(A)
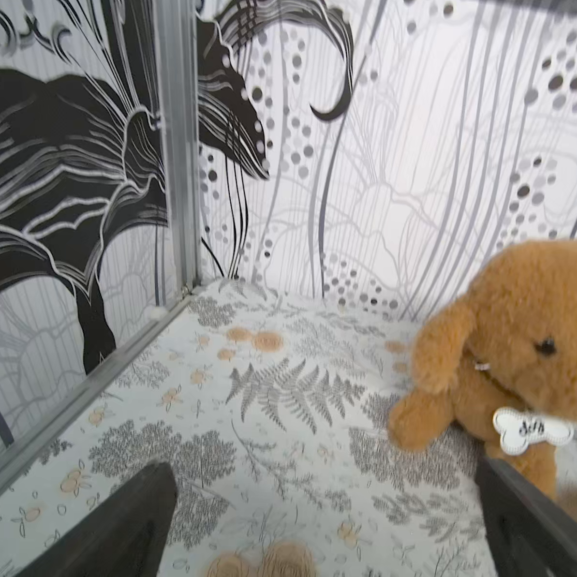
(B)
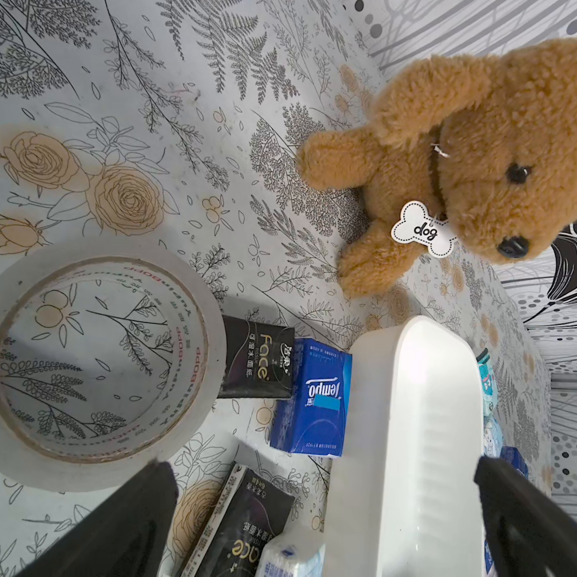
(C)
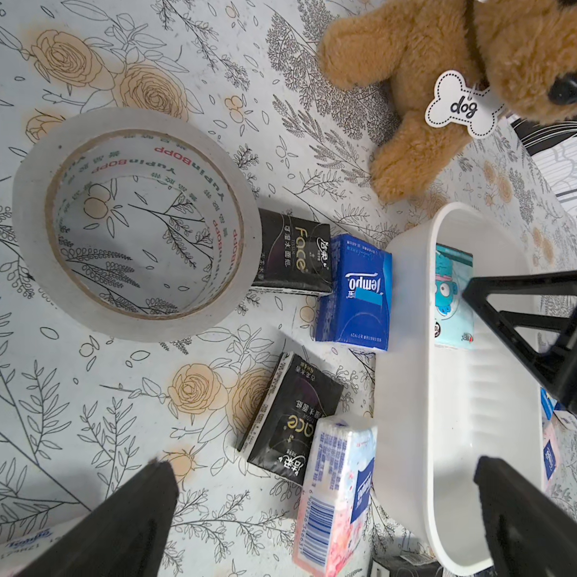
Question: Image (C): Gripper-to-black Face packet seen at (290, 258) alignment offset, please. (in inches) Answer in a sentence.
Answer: The in-plane displacement between the gripper axis and the black Face packet seen at (290, 258) amounts to 0.7 inches to the left and 0.4 inches up.

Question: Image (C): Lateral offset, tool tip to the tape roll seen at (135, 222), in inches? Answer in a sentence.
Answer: The lateral shift required before the jaws line up with the tape roll seen at (135, 222) is 4.0 inches to the left.

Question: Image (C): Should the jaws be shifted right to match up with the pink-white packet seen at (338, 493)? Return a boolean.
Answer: True

